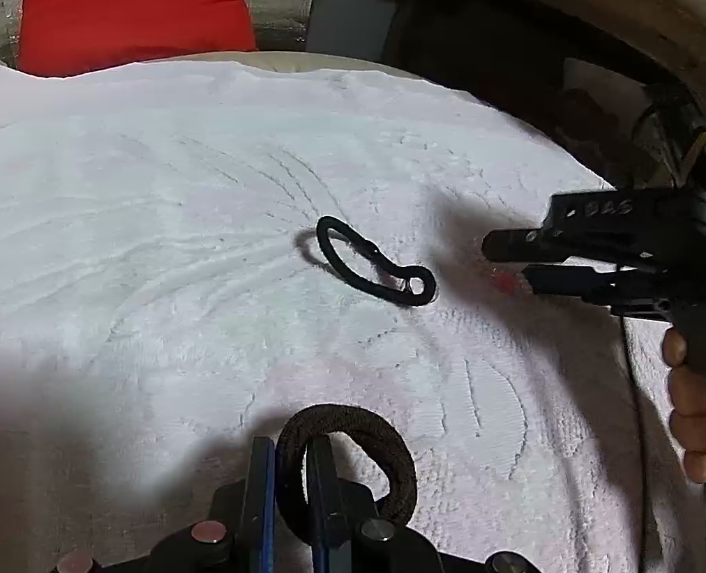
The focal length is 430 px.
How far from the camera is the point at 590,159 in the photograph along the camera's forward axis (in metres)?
0.718

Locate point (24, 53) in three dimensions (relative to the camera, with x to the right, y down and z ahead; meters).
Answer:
(-0.480, -0.393, 0.448)

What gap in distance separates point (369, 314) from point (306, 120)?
0.213 metres

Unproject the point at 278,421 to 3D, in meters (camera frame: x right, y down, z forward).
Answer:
(-0.026, 0.048, 0.146)

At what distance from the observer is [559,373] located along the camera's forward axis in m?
0.201

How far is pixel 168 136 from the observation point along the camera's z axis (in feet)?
0.923

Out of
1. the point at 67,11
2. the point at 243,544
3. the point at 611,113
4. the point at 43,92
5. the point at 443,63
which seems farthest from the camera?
the point at 443,63

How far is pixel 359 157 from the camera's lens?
0.306 m

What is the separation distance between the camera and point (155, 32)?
1.783 feet

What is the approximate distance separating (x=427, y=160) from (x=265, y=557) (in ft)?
1.035

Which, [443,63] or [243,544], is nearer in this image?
[243,544]

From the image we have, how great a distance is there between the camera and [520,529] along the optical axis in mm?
136

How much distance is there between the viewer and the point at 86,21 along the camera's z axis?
48.4cm

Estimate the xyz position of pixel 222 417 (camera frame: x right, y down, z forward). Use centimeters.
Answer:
(-4.6, 4.6, 14.2)

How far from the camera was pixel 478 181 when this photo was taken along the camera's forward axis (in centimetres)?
33.4

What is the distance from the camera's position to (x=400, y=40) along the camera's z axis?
983mm

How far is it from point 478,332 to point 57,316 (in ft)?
0.642

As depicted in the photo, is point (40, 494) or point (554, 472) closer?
point (40, 494)

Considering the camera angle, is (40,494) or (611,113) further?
(611,113)

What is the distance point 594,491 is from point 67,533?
21.0cm

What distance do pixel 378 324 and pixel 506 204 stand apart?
0.189m

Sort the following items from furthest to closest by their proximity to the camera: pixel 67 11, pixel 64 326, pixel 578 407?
1. pixel 67 11
2. pixel 578 407
3. pixel 64 326

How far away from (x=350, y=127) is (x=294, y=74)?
0.193m
